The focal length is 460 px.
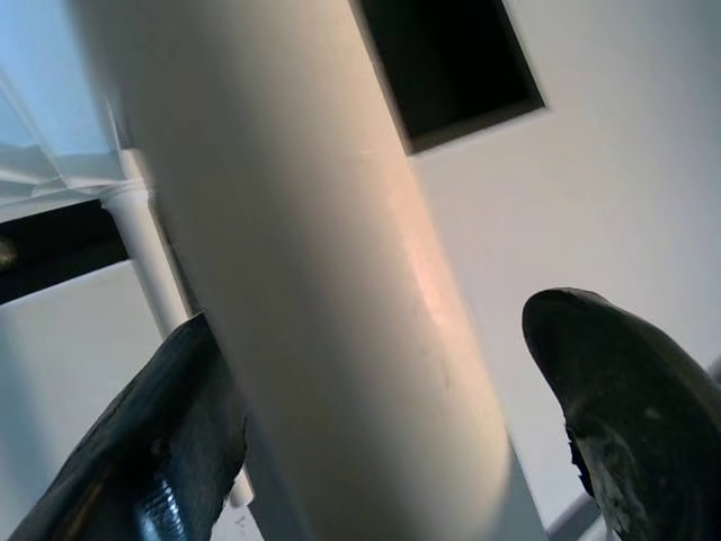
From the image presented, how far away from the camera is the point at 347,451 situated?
6.2 cm

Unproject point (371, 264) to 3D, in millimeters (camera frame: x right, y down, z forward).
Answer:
(1, 0, 63)

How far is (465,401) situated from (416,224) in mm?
28

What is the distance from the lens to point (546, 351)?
0.090m

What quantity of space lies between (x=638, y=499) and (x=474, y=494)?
0.023m

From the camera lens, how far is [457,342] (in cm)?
7.2

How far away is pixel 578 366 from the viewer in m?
0.079

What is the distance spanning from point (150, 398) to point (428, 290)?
43mm

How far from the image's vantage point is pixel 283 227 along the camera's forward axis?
6.1cm

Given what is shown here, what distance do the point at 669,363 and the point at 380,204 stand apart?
47 millimetres

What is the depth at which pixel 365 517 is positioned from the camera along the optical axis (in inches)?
2.55

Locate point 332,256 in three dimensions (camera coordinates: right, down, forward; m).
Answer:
(-0.004, -0.001, 0.060)

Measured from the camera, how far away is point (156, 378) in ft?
0.217

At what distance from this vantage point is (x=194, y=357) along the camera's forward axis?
70 mm

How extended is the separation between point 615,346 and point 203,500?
6.9 cm

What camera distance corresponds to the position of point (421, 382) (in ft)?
0.210

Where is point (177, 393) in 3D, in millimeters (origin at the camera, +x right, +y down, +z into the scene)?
(-26, 19, 64)
